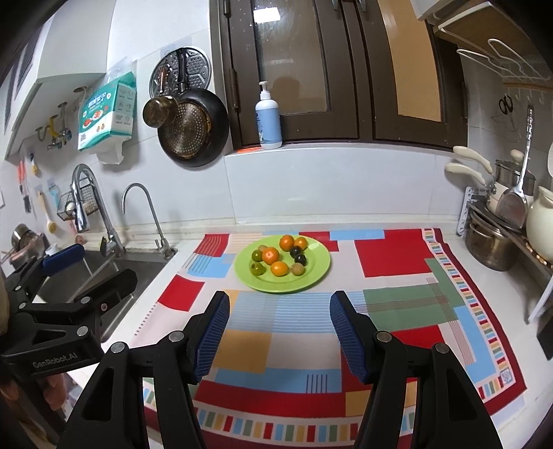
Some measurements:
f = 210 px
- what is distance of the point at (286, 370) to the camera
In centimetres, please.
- The camera is 26.2 cm from the point at (286, 370).
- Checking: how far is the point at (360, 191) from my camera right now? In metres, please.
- It's 0.521 m away.
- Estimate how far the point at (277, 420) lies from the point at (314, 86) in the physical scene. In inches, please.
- That's roughly 28.0 in.
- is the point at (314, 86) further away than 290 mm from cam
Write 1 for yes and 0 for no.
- 1
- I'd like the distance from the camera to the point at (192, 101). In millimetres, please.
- Maybe 409 mm.
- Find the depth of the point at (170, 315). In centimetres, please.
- Looks like 36.6 cm.
